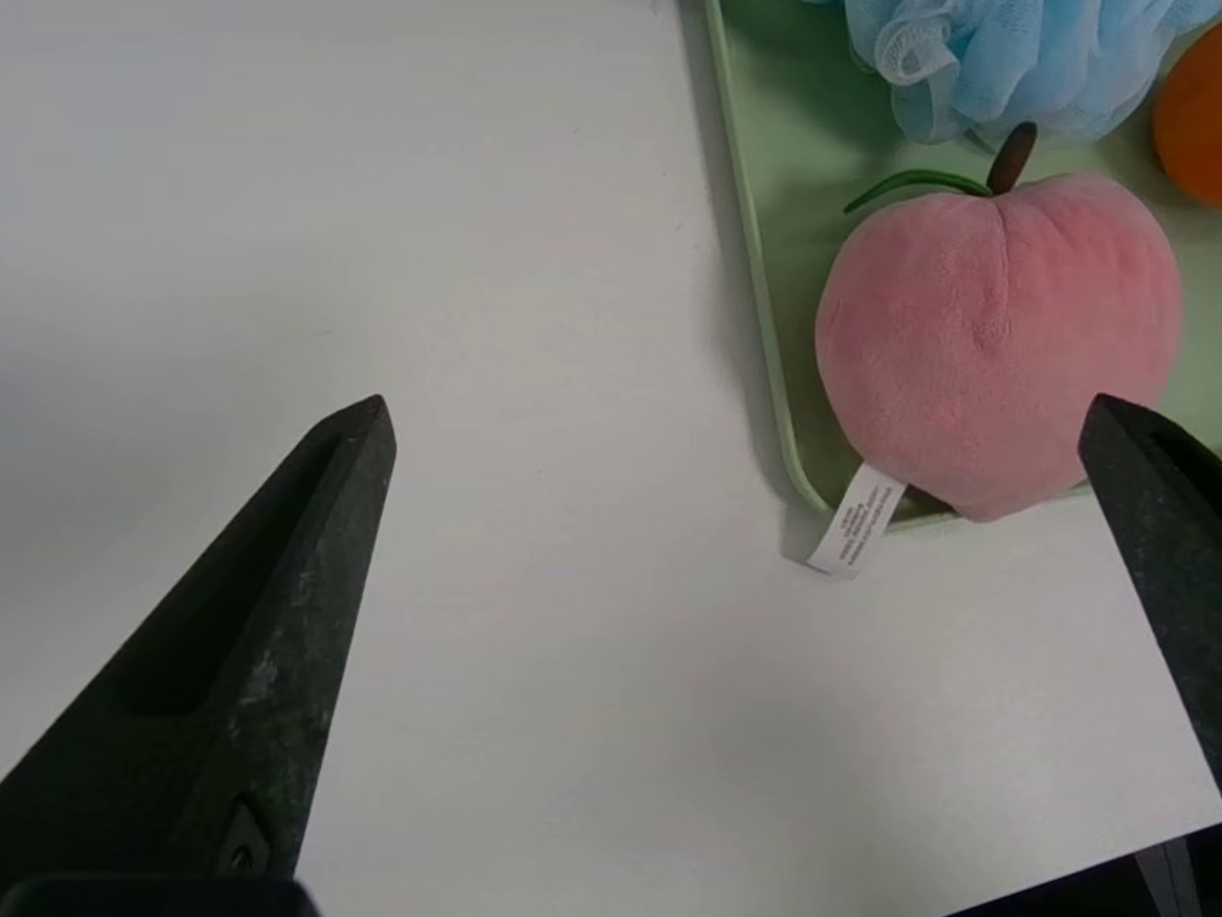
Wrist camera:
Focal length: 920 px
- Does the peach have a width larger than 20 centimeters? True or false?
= False.
